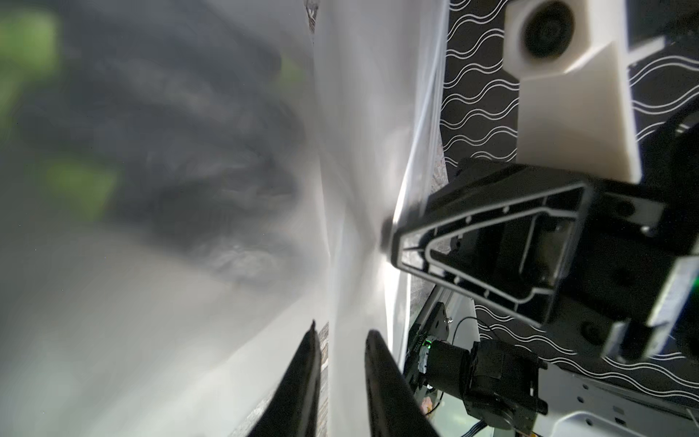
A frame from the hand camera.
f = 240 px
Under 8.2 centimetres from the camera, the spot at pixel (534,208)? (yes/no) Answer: no
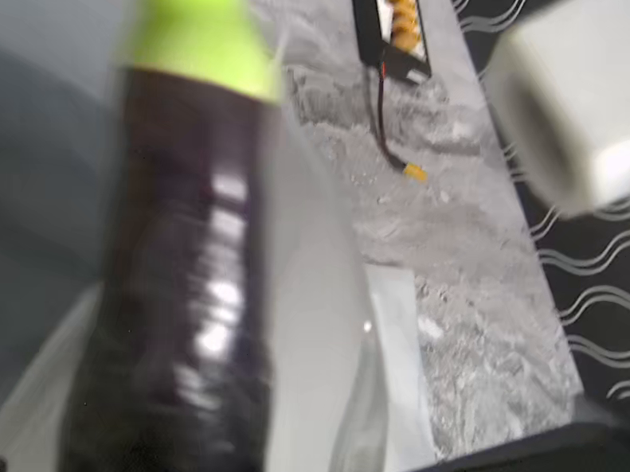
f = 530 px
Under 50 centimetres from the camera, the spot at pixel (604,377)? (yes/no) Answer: no
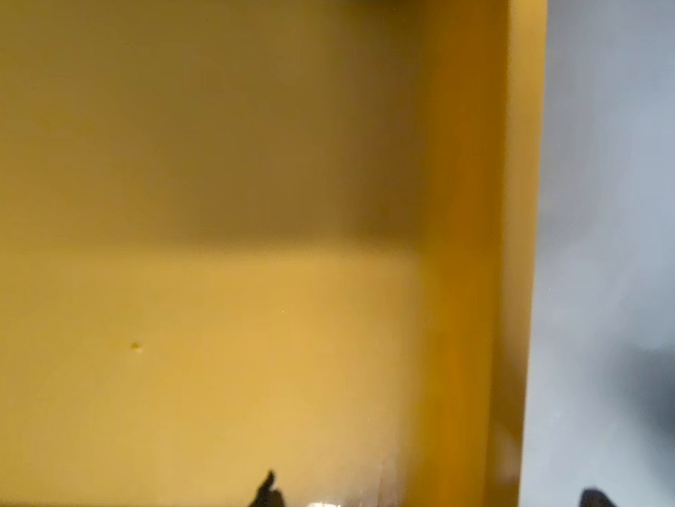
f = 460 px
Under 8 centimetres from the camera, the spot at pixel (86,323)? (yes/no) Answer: no
